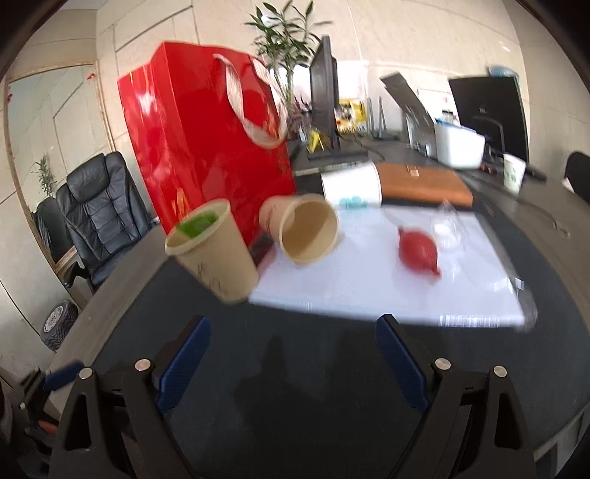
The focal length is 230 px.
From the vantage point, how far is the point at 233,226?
0.631 ft

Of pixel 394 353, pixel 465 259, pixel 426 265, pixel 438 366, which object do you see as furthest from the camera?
pixel 465 259

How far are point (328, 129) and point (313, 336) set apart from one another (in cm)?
54.2

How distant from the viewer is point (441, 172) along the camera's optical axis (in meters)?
0.382

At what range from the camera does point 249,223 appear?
0.309 meters

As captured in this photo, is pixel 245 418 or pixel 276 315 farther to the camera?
pixel 276 315

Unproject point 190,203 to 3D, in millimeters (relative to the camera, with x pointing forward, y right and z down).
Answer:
(243, -118, -61)

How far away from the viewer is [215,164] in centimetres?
23.0

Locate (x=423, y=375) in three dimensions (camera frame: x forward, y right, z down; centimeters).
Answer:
(6.1, 4.6, 4.2)

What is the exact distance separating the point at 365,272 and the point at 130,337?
0.279 meters

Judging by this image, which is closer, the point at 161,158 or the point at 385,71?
the point at 161,158

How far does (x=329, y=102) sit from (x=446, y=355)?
22.73 inches

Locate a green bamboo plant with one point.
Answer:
(284, 44)

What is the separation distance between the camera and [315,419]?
0.407 feet

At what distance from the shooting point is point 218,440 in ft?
0.380

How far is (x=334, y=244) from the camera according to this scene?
0.839 feet

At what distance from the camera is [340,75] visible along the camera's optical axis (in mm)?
1042

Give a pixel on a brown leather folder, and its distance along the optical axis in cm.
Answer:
(424, 182), 35.2 cm

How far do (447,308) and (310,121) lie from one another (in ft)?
3.373
